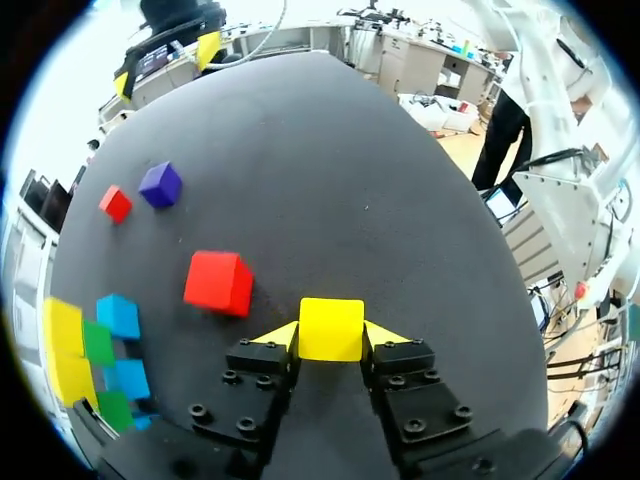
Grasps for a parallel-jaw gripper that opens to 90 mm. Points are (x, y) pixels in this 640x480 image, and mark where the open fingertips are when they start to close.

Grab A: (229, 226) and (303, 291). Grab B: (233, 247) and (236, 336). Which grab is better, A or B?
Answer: B

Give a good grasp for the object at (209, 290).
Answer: [[210, 334], [242, 245]]

